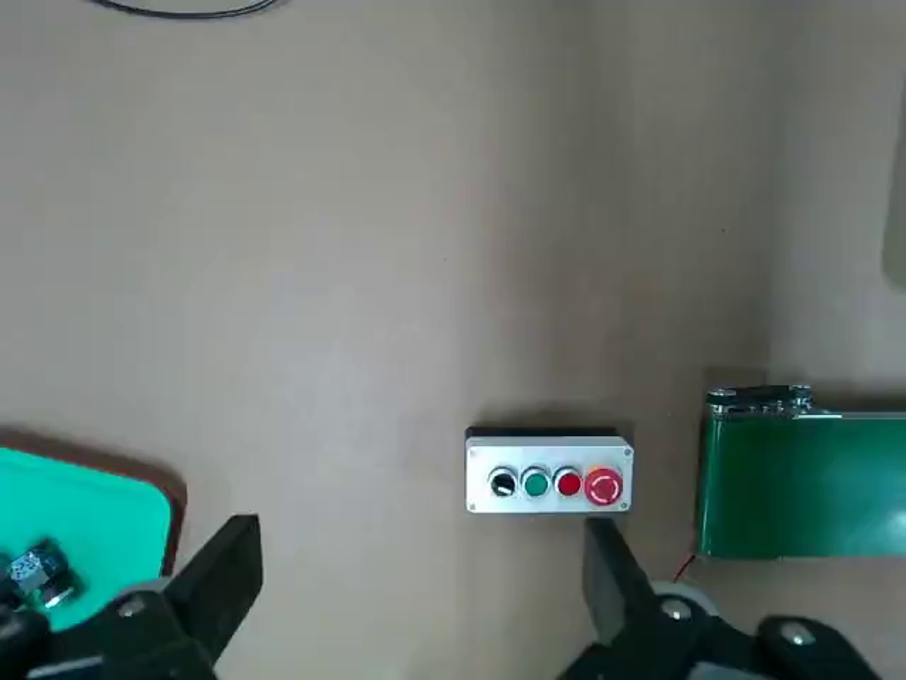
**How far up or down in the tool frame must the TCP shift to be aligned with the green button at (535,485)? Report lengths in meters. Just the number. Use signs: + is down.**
+0.14

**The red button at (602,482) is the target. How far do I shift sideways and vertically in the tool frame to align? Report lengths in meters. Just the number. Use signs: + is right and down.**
(+0.15, +0.13)

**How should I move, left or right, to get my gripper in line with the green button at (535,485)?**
right

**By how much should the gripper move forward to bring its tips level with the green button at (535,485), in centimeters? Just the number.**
38

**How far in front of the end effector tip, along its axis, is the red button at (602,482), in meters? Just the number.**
0.38

